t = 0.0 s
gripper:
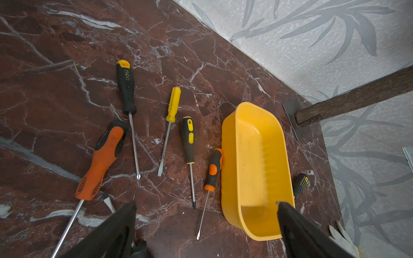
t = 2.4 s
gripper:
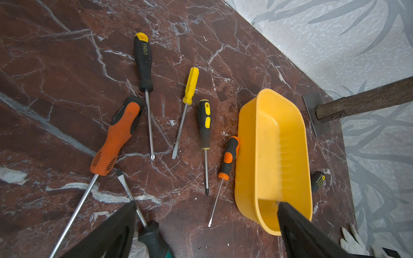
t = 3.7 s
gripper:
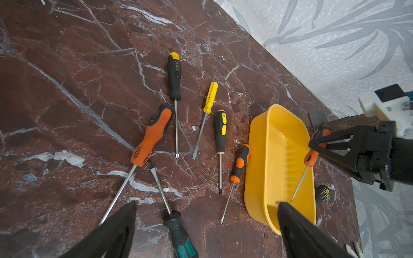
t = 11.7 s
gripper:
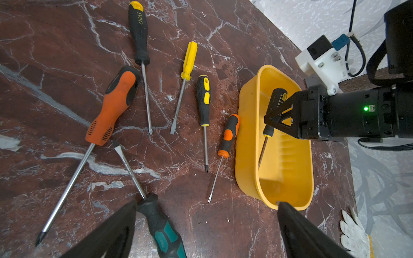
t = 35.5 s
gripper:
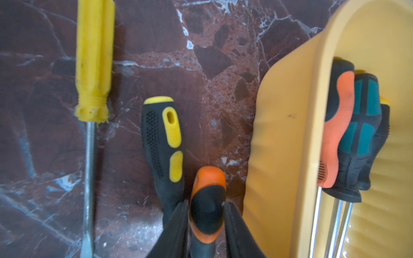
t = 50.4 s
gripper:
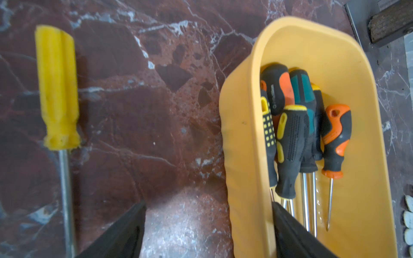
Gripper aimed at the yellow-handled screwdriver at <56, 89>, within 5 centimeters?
no
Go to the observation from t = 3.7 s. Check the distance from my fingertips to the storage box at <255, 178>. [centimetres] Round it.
The gap is 21 centimeters.
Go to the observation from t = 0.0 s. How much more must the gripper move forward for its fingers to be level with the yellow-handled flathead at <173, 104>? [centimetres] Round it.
20 centimeters more.
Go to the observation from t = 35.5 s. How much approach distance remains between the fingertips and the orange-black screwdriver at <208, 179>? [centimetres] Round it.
Something like 1 centimeter.
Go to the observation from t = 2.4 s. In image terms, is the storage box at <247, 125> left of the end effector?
no
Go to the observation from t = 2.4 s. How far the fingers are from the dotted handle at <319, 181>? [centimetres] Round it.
I'd put it at 44 centimeters.
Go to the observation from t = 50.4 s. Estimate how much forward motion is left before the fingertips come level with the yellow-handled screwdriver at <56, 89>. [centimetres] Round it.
Around 2 centimeters to go.
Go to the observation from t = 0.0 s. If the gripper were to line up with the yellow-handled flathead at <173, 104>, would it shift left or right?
Confirmed: left.
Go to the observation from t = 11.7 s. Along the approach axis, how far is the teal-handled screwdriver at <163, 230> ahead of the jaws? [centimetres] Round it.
4 centimeters along the approach axis.
